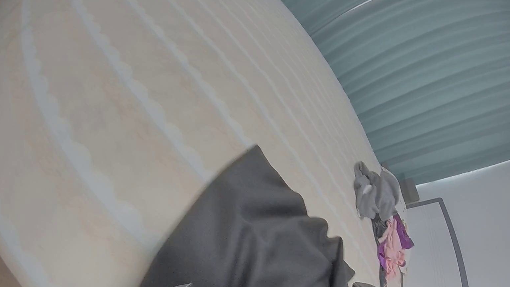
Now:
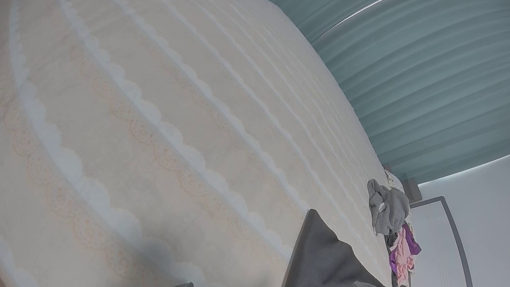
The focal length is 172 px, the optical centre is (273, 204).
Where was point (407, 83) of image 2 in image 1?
[407, 79]
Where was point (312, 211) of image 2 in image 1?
[255, 146]
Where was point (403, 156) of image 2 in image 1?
[401, 155]
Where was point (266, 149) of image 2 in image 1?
[209, 81]
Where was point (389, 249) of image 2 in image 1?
[378, 240]
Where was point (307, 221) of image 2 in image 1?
[246, 156]
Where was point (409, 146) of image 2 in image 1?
[408, 145]
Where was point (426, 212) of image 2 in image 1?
[422, 213]
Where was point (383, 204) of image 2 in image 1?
[370, 186]
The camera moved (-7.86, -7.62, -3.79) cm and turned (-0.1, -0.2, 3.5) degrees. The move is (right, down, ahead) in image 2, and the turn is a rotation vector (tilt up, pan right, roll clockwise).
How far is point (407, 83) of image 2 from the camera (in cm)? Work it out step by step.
Match in image 1: (407, 79)
Lens distortion: too large to triangulate
Depth by eye ≈ 97.9 cm
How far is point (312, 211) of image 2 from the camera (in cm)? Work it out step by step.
Match in image 1: (255, 146)
Lens distortion: small
Corrected for the turn = (255, 146) rotated by (0.1, 0.2, -3.5) degrees = (252, 147)
Shift in y = 147 - 211 = -64 px
Pixels from centre = 147 - 204 = -57 px
Depth = (focal length · move down - pixels from centre · move ahead) / shift = (172 · (-7.62) - (-57) · (-3.79)) / (-64) = (-1310.64 - 216.03) / (-64) = -1526.67 / (-64) = 23.9 cm
